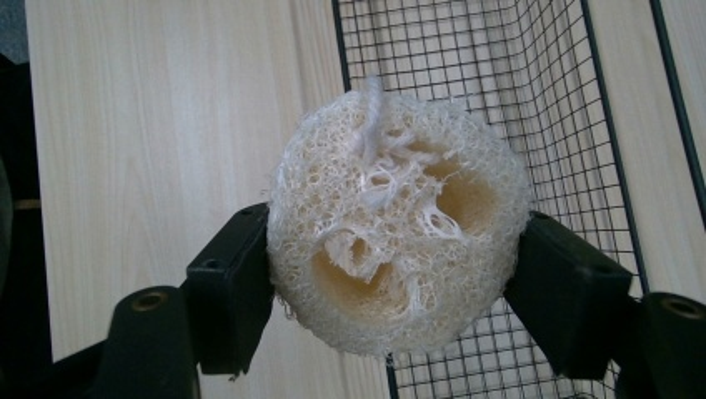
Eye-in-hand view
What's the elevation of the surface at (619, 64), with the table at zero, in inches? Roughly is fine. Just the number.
0

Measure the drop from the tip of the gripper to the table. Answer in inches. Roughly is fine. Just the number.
6

